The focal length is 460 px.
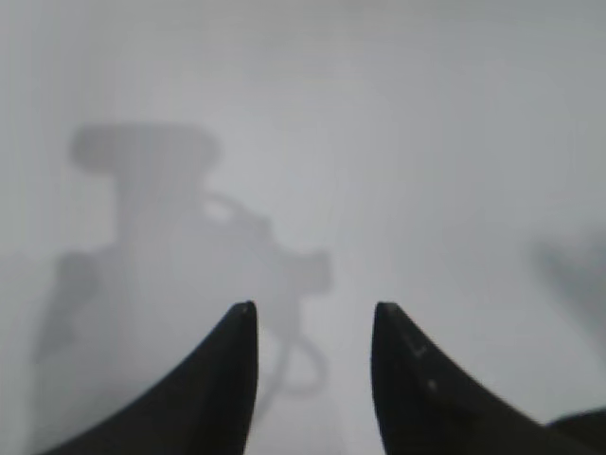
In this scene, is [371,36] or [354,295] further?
[371,36]

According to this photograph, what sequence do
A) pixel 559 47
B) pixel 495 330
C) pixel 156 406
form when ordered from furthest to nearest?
pixel 559 47 → pixel 495 330 → pixel 156 406

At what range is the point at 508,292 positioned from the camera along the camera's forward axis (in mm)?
264

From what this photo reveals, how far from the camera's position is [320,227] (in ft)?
0.89

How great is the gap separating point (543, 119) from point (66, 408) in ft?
1.04

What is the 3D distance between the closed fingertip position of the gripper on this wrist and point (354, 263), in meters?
0.15

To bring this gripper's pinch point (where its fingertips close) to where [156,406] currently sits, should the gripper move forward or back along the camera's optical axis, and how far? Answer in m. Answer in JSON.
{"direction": "back", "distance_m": 0.047}

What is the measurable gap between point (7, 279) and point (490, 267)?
0.27 meters

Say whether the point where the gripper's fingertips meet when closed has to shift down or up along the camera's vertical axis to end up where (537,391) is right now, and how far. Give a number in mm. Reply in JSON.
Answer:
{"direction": "down", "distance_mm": 61}

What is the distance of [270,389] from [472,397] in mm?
192

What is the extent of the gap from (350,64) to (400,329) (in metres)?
0.23

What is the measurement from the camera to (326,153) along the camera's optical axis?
0.28 m

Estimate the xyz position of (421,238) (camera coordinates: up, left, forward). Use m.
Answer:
(-0.015, -0.069, 0.270)

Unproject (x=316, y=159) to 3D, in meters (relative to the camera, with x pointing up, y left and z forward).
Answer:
(0.031, -0.008, 0.279)

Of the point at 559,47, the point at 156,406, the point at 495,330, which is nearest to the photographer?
the point at 156,406

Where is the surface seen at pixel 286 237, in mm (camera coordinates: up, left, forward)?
(-15, 10, 269)

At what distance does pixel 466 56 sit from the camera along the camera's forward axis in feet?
0.97

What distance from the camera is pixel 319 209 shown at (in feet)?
0.90

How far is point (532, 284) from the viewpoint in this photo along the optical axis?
0.871 ft

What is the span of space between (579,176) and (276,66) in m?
0.19

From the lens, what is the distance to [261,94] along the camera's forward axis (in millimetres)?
288

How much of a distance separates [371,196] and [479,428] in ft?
0.69

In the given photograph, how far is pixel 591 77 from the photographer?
29.1 centimetres

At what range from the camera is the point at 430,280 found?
0.27 meters

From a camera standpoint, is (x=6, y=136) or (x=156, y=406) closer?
(x=156, y=406)

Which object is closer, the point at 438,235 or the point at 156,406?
the point at 156,406

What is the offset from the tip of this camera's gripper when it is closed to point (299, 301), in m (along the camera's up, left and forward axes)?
(-0.015, 0.005, 0.141)
